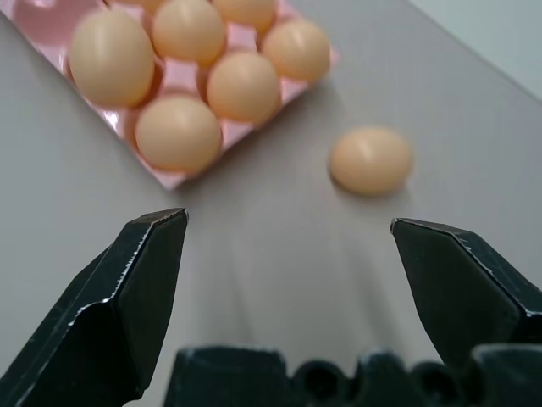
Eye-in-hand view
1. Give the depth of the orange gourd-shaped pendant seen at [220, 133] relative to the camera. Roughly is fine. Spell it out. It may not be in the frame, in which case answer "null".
null
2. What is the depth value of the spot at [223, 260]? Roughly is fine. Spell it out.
one hundred seventy-six millimetres
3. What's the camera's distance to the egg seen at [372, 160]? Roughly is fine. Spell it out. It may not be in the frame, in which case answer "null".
one hundred eighty-one millimetres
